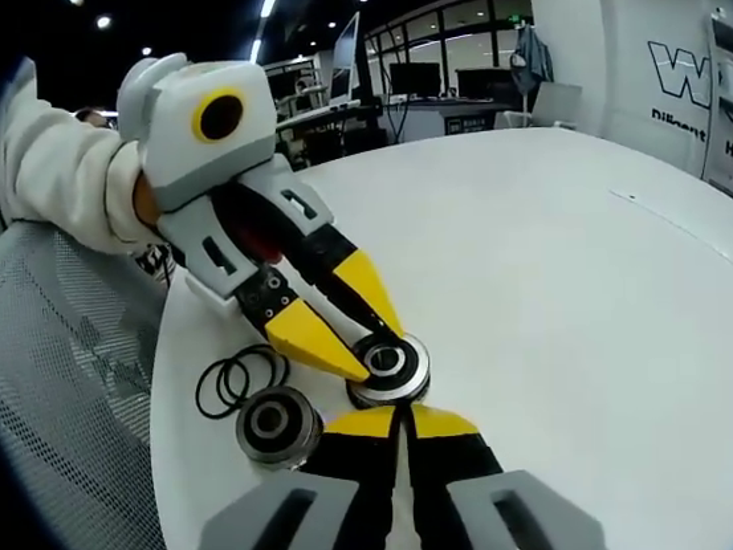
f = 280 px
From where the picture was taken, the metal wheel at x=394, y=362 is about 13 centimetres away.
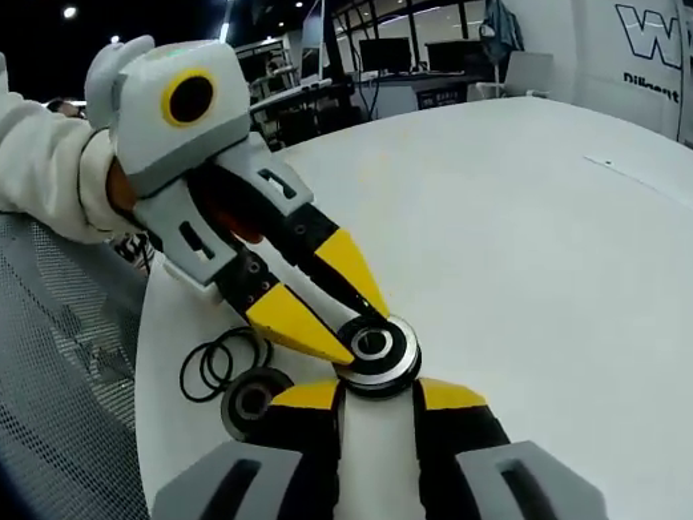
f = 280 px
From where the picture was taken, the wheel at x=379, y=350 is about 12 centimetres away.
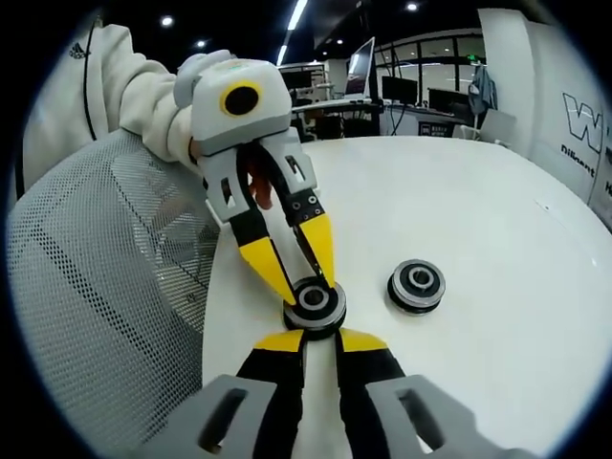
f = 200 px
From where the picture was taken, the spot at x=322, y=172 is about 34 centimetres away.
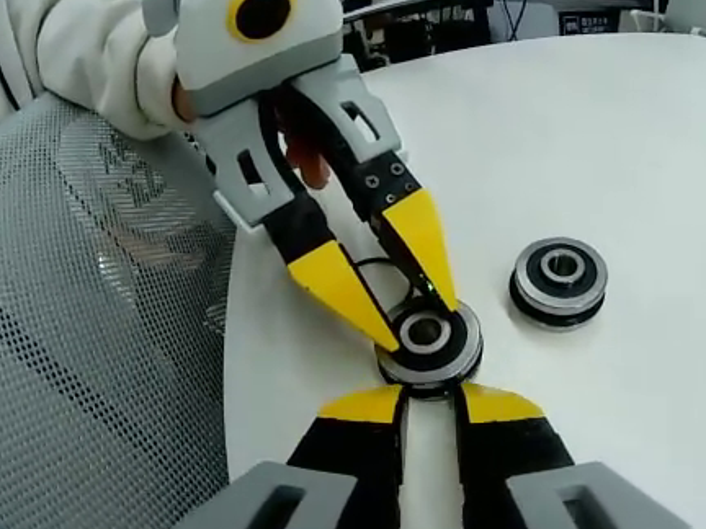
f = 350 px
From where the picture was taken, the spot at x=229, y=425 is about 15 centimetres away.
